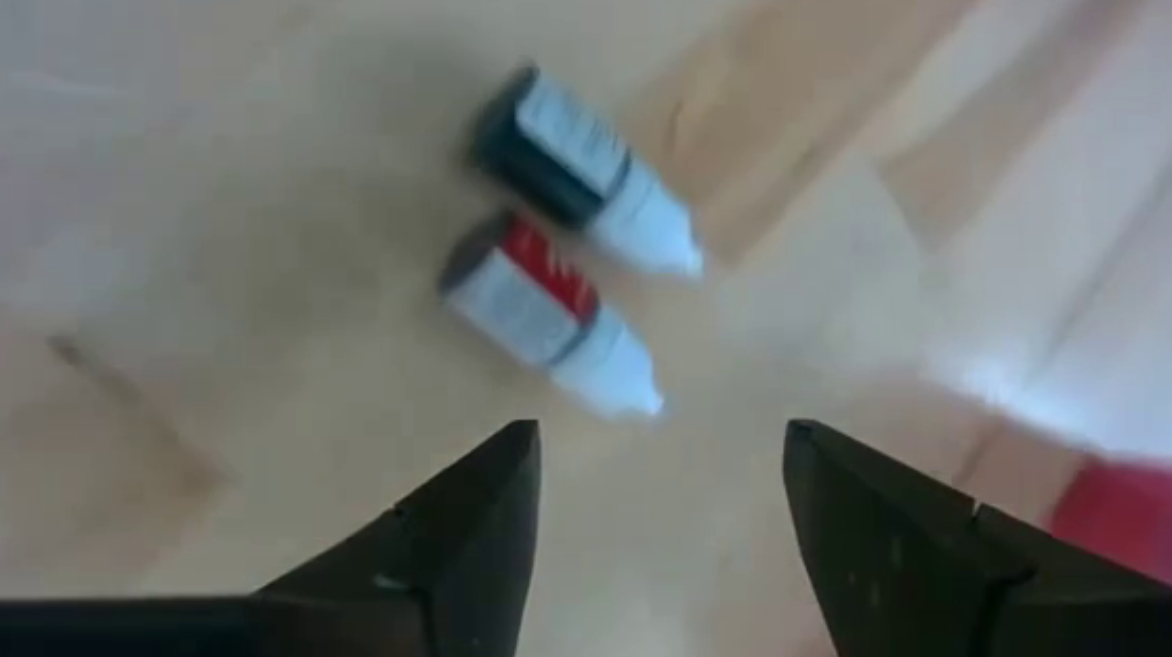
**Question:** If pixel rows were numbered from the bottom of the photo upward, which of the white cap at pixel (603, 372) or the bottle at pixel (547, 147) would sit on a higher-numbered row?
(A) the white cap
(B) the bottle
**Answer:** (B) the bottle

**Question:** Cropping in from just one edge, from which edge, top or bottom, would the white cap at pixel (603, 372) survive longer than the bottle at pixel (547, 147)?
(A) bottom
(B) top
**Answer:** (B) top

